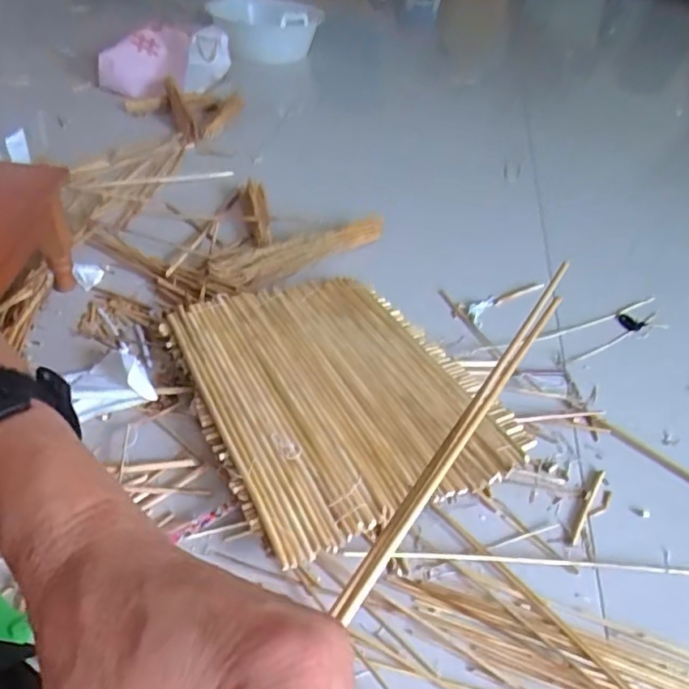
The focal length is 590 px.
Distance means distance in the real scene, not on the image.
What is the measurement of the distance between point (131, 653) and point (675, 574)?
81.8cm

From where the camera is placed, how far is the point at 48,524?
184 millimetres

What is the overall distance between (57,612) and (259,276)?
0.92 metres

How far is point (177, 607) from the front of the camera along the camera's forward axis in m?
0.16

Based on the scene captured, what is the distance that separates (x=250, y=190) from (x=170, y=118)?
1.255 feet

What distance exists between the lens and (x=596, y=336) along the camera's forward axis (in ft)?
3.65

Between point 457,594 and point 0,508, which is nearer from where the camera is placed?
point 0,508

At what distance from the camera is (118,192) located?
123.6 centimetres

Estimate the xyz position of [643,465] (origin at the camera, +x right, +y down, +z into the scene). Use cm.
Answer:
(46.2, 18.7, 90.8)

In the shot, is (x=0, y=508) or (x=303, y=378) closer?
(x=0, y=508)

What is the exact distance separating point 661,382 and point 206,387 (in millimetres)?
784

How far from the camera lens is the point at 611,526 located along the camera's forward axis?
32.10 inches

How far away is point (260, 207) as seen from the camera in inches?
45.66

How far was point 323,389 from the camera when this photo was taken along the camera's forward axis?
90.1 centimetres

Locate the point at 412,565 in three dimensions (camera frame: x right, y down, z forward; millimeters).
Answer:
(85, 277, 737)

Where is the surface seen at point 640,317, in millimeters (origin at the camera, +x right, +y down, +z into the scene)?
(593, -54, 1176)

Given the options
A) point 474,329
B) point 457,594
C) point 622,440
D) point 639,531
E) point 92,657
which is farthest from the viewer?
point 474,329

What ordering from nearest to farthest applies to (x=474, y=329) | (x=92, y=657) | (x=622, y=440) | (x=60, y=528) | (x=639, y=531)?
(x=92, y=657)
(x=60, y=528)
(x=639, y=531)
(x=622, y=440)
(x=474, y=329)

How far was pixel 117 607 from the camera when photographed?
0.16m

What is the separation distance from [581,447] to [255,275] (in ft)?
2.03

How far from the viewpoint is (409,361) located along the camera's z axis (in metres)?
0.96

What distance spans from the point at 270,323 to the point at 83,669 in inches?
32.89

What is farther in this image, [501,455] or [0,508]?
[501,455]
